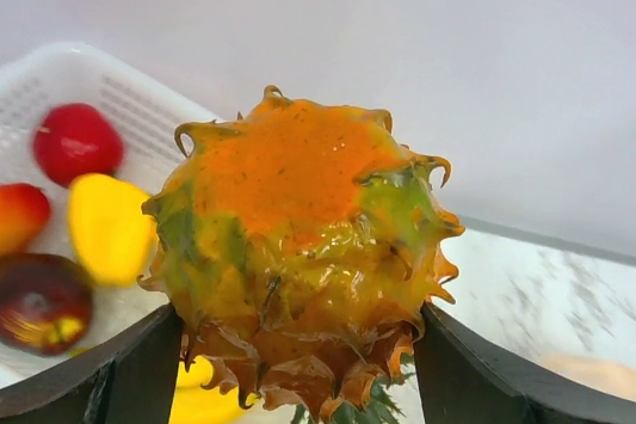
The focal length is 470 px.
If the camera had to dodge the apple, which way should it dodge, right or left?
Right.
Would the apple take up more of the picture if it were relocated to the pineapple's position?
Yes.
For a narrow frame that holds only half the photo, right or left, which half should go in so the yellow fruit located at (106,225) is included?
Left.
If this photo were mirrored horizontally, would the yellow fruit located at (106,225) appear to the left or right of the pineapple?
Right.
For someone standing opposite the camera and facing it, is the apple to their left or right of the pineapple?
Right.
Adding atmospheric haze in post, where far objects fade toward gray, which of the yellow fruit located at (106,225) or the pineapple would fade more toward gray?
The yellow fruit.
